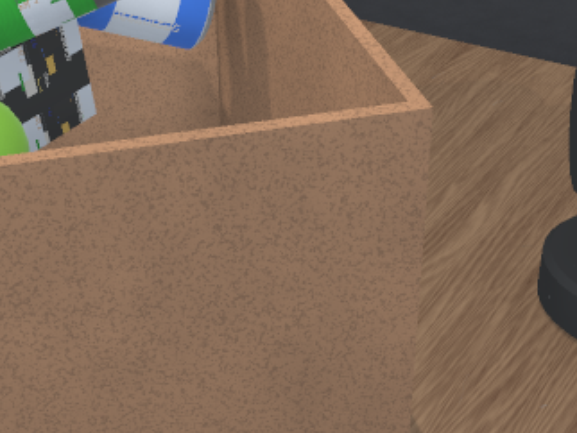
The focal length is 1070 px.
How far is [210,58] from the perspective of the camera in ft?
2.51

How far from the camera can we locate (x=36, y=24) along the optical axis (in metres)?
0.57

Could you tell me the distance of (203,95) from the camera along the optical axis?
2.554ft

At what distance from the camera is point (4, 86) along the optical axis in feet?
2.00

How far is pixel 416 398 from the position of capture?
0.58 metres

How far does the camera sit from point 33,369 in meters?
0.40

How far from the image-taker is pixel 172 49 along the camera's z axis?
2.468ft

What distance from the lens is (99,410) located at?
0.42 m
